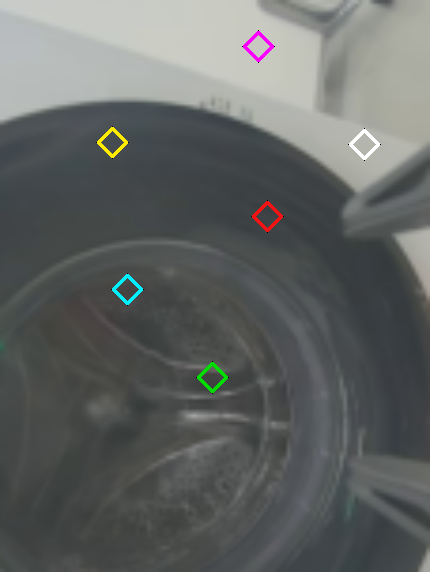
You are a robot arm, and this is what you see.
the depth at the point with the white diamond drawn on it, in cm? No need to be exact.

51 cm

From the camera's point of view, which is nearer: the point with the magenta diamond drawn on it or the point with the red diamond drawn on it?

the point with the red diamond drawn on it

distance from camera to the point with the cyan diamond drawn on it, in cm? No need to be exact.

44 cm

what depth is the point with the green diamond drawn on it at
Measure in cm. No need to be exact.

48 cm

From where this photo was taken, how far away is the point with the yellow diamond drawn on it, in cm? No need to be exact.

40 cm

